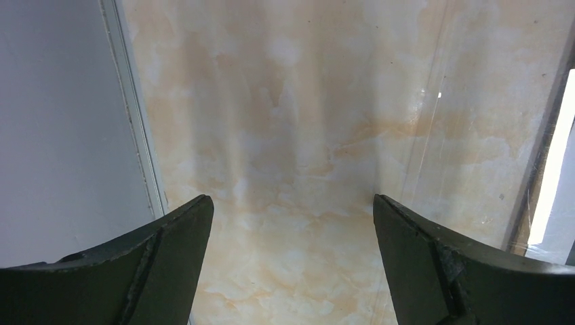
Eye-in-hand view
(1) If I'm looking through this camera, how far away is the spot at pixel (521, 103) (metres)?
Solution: 0.120
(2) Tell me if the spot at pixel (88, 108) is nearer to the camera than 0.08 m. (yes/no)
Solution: No.
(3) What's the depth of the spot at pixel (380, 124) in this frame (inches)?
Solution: 5.5
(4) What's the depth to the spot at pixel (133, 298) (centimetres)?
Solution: 7.5
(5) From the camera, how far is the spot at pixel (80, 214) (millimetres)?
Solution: 195
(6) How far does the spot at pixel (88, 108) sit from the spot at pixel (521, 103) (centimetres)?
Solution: 24.6
